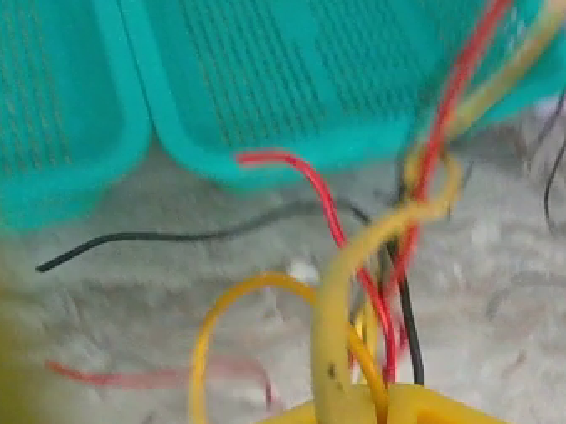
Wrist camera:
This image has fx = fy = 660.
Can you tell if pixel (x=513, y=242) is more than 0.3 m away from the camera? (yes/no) Yes.
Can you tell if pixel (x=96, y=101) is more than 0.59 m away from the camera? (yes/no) No.
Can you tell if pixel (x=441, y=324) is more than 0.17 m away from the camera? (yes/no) Yes.
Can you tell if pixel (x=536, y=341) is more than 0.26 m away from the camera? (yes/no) Yes.
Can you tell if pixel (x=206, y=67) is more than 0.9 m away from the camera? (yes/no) No.
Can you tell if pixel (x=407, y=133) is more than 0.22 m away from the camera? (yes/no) Yes.
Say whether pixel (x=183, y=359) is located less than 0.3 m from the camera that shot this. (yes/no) No.
